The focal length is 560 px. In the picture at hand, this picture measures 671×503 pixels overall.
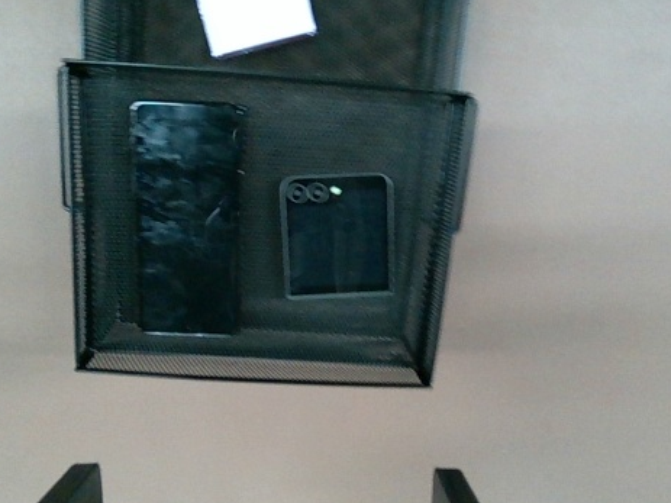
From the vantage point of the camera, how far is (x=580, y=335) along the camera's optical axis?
1.825ft

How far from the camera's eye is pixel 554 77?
50.1 cm

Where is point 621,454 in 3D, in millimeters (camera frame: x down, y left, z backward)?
(214, -300, -590)

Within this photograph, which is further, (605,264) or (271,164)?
(605,264)

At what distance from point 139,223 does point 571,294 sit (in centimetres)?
40.3

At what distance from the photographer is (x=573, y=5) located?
49.0 centimetres

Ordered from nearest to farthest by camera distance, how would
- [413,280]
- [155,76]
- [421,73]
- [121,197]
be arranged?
[155,76] → [121,197] → [413,280] → [421,73]

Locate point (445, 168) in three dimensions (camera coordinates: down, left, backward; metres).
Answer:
(-0.056, -0.075, -0.388)

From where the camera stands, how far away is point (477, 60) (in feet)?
1.62

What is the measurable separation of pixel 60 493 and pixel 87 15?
1.048 ft

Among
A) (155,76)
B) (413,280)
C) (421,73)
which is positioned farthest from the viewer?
(421,73)

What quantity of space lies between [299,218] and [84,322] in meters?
0.16

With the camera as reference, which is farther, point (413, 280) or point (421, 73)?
point (421, 73)

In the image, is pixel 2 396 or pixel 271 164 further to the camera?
pixel 2 396

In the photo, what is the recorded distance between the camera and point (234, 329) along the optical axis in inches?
15.19

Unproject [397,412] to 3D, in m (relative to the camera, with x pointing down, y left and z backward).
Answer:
(0.161, -0.062, -0.558)

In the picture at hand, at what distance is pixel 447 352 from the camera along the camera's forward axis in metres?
0.55

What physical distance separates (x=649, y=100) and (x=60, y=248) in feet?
1.78

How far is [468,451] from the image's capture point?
22.61 inches

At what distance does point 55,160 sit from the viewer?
47.9cm

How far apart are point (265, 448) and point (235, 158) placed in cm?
32.2

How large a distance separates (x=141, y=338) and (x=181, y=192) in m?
0.12

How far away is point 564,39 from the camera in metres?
0.49
